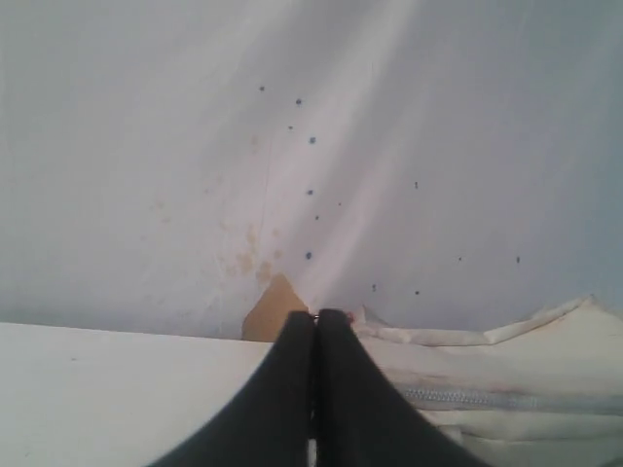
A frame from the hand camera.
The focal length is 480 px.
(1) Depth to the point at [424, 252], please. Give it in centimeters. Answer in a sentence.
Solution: The camera is separated from the point at [424, 252] by 77.7 cm.
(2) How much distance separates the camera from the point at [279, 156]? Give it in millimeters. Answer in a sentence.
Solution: The range from the camera to the point at [279, 156] is 749 mm.
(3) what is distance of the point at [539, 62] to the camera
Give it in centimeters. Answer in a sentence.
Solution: In camera coordinates, the point at [539, 62] has a depth of 72.9 cm.
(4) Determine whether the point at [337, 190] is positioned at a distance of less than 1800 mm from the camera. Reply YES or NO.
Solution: YES
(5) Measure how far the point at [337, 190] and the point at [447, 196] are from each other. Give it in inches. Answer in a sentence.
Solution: The segment joining the point at [337, 190] and the point at [447, 196] has a length of 6.9 in.
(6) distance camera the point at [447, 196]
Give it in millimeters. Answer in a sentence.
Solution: From where the picture was taken, the point at [447, 196] is about 762 mm away.
